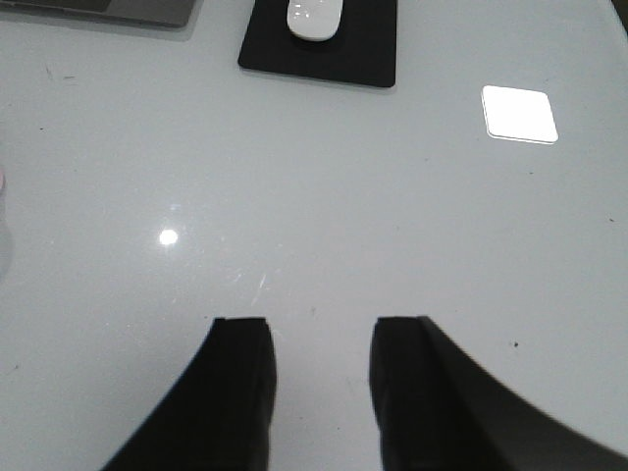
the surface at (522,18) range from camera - 0.585m
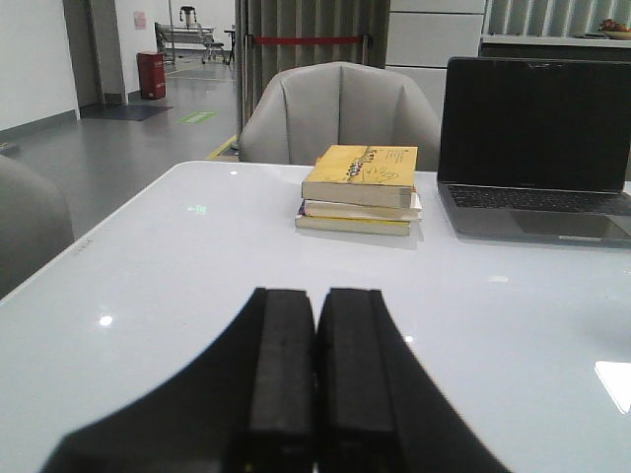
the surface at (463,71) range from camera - 0.782m
